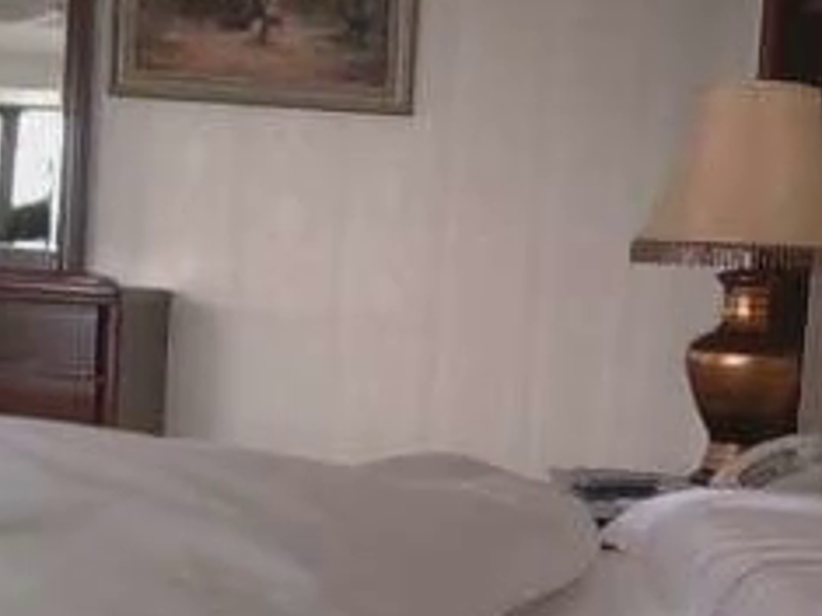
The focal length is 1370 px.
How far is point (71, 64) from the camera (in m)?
3.606
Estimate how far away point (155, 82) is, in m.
3.658
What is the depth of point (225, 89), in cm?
367.3
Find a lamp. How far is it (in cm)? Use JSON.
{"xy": [753, 208], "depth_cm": 235.4}
